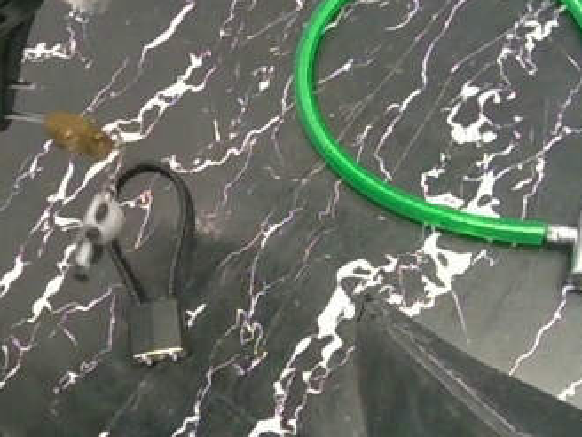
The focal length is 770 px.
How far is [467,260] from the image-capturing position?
1.464ft

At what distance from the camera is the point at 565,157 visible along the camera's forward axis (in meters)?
0.460

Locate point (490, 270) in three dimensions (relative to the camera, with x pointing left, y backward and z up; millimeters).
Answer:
(-107, -441, -29)

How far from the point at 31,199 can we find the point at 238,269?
165 mm

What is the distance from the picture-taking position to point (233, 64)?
53.4 centimetres

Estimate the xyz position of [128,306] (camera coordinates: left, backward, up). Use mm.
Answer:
(103, -474, -55)

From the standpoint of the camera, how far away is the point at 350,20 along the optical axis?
0.529m

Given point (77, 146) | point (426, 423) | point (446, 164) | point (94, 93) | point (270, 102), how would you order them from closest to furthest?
point (426, 423) → point (77, 146) → point (446, 164) → point (270, 102) → point (94, 93)

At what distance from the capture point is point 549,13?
0.501 meters

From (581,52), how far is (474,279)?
0.517 ft

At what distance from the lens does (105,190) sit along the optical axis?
506 mm

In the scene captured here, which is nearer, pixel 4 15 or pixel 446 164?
pixel 4 15

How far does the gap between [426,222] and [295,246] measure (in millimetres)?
77

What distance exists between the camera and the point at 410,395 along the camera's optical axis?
0.381 ft

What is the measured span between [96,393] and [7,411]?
0.198 feet

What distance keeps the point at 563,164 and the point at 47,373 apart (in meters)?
0.330

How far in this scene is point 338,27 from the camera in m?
0.529

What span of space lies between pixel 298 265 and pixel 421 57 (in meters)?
0.157

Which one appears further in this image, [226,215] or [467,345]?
[226,215]

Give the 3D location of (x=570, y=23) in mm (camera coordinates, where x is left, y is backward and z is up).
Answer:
(-168, -495, 118)

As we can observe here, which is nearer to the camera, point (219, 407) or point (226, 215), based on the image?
point (219, 407)

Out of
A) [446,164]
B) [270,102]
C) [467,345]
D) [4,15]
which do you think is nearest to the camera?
[4,15]

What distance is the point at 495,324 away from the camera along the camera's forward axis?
42.8 cm
